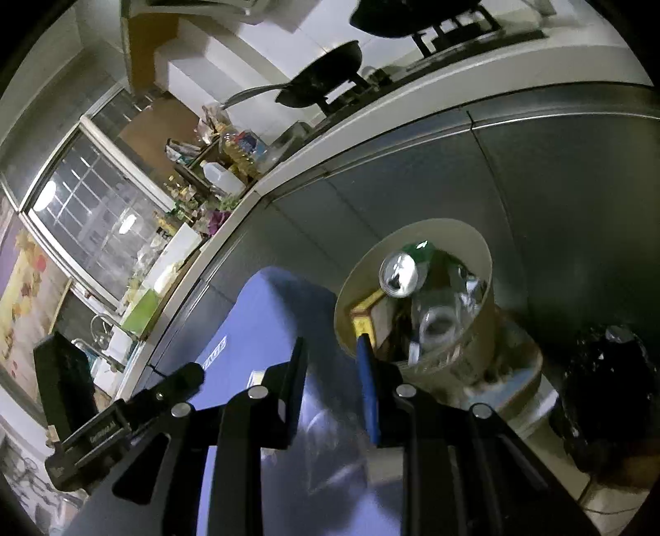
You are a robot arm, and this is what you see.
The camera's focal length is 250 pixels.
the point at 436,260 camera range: 13.2in.
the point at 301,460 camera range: 7.4in.
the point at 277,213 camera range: 35.3in.
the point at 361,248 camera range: 30.5in.
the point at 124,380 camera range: 25.9in.
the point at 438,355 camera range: 8.3in.
